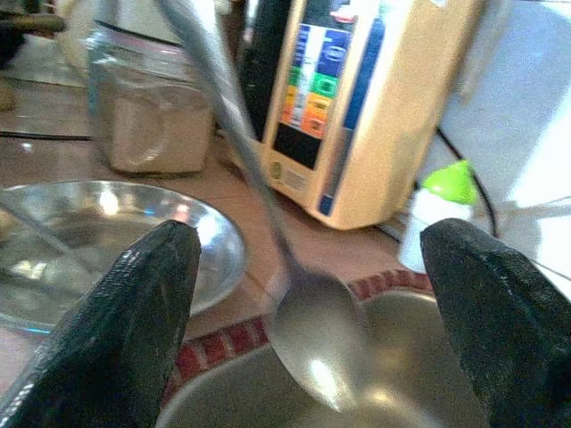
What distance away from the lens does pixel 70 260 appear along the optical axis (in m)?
0.248

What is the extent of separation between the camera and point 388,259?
37.3cm

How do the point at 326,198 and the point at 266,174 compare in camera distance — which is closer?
the point at 326,198

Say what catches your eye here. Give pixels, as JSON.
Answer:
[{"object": "steel spoon", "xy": [307, 343]}]

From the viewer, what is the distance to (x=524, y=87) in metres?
0.370

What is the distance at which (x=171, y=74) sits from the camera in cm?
35.8

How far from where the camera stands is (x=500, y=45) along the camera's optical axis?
0.377 meters

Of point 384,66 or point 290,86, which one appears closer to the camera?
point 384,66

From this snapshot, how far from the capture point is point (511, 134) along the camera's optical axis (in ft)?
1.247

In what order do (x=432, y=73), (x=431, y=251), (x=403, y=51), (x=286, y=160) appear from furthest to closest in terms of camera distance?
(x=286, y=160) → (x=432, y=73) → (x=403, y=51) → (x=431, y=251)

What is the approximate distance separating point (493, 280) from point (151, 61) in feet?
1.209

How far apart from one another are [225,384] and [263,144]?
10.42 inches

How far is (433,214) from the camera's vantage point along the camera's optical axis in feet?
1.099

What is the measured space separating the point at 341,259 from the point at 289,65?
208 mm

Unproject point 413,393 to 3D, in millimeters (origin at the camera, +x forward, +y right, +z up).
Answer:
(349, 124, -180)

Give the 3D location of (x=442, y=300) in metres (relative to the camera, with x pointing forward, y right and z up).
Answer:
(0.091, 0.040, -0.023)

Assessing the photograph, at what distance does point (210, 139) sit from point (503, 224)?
0.341 meters

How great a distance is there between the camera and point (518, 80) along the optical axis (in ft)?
1.222
